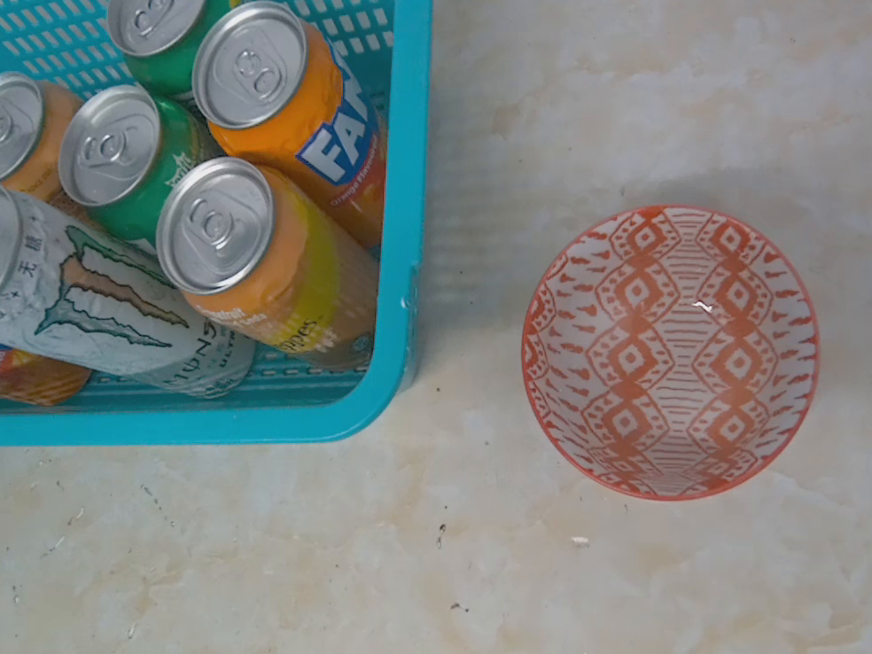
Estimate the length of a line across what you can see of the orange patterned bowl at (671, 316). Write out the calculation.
True size ~ 11.5 cm
Opposite edges: (522, 352), (817, 352)
Size in pixels = 817 - 522 = 295 px
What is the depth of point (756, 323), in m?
0.260
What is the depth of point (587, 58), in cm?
33.4
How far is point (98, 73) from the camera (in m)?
0.386
